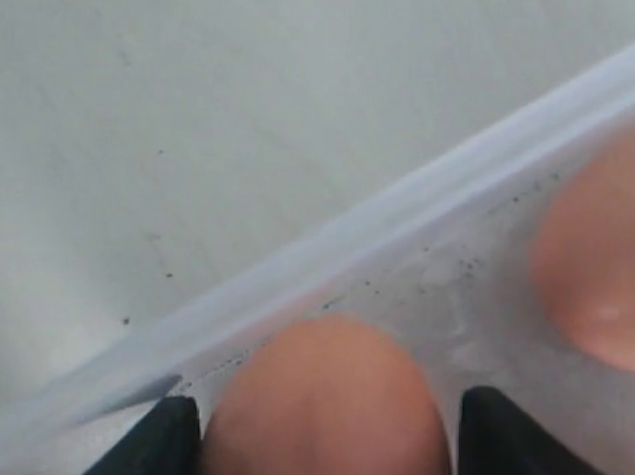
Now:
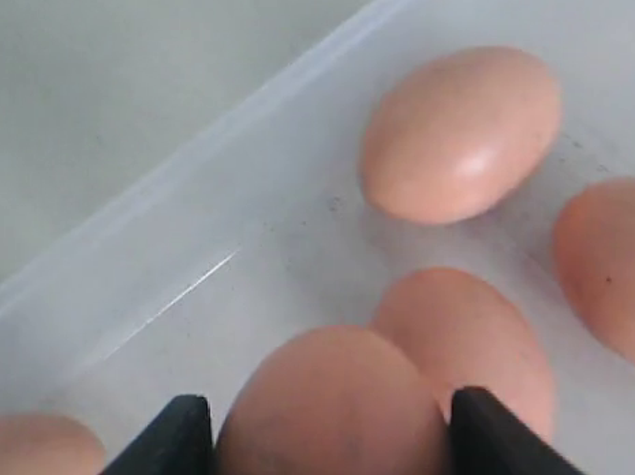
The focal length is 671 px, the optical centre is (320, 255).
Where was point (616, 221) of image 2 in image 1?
out of view
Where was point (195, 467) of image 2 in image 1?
on the gripper
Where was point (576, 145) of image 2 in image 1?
out of view
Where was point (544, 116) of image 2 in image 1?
out of view
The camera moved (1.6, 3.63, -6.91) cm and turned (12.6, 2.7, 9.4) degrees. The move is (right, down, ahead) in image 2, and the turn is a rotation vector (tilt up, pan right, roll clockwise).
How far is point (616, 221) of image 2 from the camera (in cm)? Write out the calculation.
In image 1: out of view, so can't triangulate
Depth ≈ 15.7 cm
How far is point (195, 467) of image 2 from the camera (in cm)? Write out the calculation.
In image 1: it moves with the camera, so can't triangulate
Depth ≈ 10.4 cm
